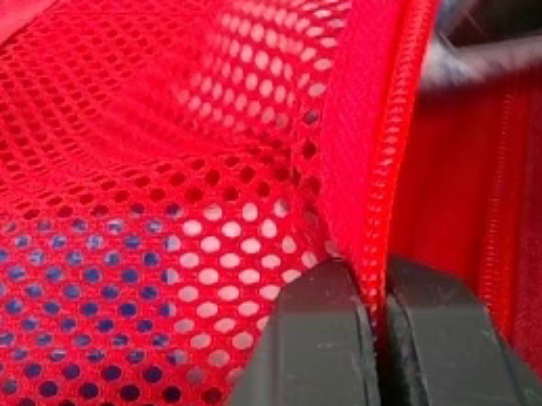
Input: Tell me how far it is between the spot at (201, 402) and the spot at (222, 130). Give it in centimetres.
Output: The direct distance between the spot at (201, 402) and the spot at (222, 130) works out to 4.5 centimetres.
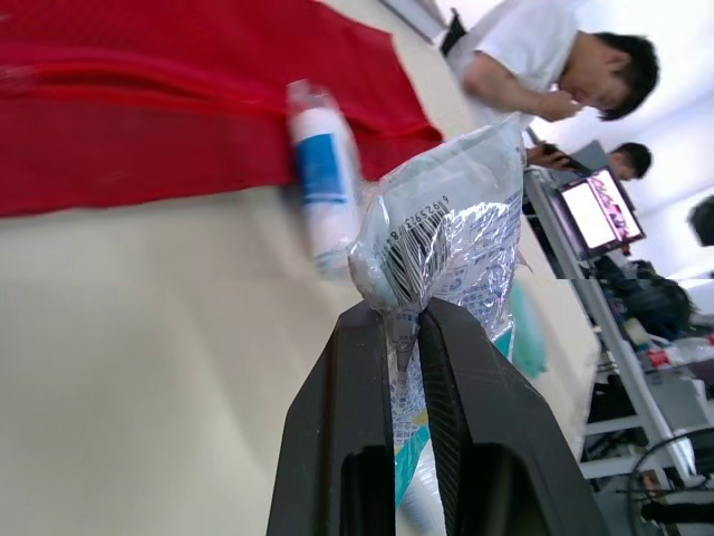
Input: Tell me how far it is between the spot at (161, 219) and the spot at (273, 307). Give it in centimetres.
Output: The direct distance between the spot at (161, 219) and the spot at (273, 307) works out to 5.5 centimetres.
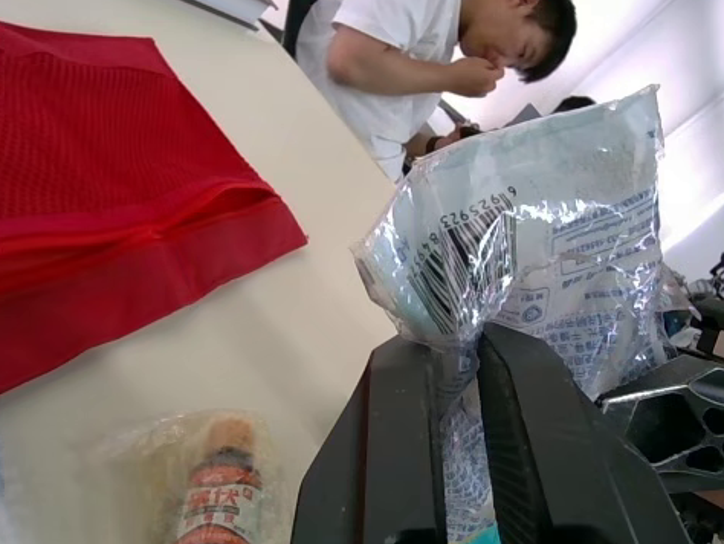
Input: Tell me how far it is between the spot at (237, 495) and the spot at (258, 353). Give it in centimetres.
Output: The direct distance between the spot at (237, 495) and the spot at (258, 353) works out to 10.3 centimetres.
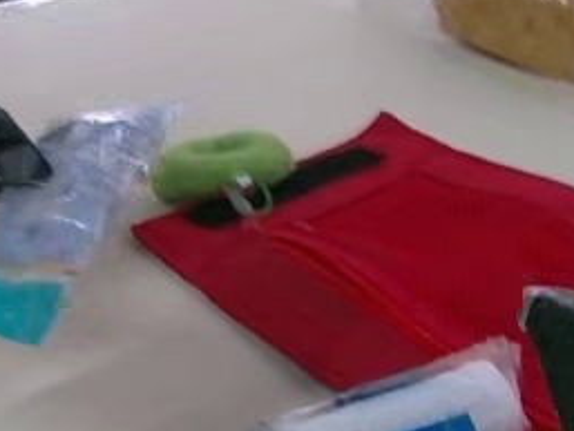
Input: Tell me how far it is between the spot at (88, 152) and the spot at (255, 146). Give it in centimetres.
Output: The direct distance between the spot at (88, 152) and the spot at (255, 146) works out to 17.0 centimetres.
